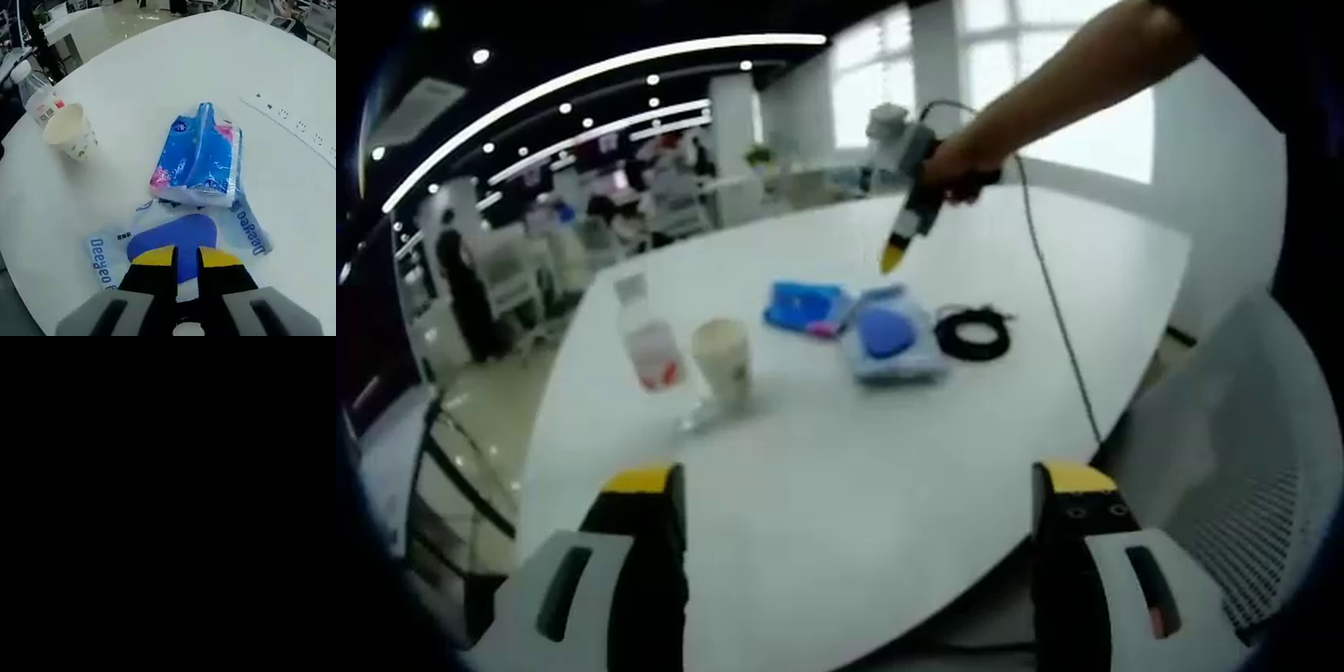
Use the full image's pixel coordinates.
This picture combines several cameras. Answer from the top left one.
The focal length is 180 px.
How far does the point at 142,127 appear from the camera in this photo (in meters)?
0.29

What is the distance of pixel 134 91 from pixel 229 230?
1.003 feet

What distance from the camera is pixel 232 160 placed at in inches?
8.60

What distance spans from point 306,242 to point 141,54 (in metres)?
0.55

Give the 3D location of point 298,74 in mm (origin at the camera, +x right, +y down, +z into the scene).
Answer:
(330, -248, 326)

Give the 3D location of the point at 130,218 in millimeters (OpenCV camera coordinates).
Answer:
(-48, 64, 219)

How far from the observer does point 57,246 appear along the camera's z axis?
216 millimetres

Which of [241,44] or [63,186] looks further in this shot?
[241,44]

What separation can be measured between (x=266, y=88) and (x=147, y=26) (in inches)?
122.44

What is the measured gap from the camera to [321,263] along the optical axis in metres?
0.15

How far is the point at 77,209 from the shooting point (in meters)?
0.24

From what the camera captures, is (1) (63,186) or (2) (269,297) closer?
(2) (269,297)

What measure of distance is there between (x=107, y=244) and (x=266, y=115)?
1.056ft

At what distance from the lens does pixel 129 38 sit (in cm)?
49.0

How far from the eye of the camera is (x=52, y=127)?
21.4 cm

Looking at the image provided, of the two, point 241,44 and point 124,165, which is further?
point 241,44

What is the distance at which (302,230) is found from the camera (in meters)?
0.18
